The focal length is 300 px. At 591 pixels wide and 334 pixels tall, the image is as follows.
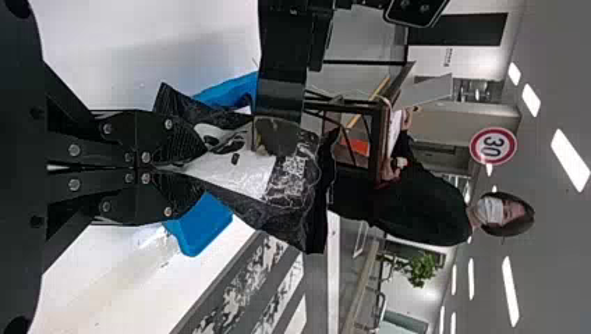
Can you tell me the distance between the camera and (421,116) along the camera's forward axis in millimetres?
3718

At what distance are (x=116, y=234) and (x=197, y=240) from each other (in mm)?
117

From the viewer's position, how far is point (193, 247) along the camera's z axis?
480mm

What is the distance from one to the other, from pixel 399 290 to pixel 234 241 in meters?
8.816

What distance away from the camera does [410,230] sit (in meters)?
1.421

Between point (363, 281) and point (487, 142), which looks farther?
point (363, 281)

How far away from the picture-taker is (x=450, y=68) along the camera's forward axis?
16.467 ft

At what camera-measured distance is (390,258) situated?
27.654 feet

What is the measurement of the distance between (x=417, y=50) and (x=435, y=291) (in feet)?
20.536

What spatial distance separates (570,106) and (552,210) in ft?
3.711

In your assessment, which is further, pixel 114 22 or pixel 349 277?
pixel 349 277

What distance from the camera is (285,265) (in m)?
3.024

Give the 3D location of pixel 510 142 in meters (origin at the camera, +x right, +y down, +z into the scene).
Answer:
(1.593, -0.174, 2.272)

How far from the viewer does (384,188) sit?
143.6 cm

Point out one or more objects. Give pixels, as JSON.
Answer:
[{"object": "packet", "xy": [293, 178]}]

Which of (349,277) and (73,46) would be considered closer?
(73,46)

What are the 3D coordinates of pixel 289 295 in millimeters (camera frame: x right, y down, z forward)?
(-119, 1409, 3261)

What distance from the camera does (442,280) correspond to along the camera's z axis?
7935mm
